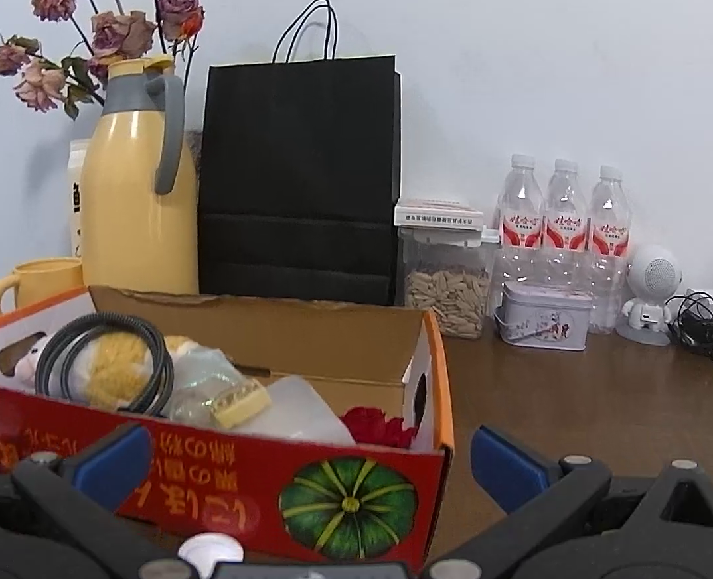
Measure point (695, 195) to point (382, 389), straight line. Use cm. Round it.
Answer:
Approximately 56 centimeters.
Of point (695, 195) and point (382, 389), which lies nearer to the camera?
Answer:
Point (382, 389) is nearer the lens.
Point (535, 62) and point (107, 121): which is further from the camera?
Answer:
Point (535, 62) is the more distant one.
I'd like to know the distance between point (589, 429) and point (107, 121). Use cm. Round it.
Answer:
That's roughly 56 centimeters.
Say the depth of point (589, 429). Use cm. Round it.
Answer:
35 centimeters.
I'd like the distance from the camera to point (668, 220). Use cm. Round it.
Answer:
Roughly 61 centimeters from the viewpoint.
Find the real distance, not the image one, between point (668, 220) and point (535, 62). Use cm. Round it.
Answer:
The distance is about 29 centimeters.
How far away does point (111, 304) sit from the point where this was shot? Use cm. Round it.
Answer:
Its depth is about 43 centimeters.
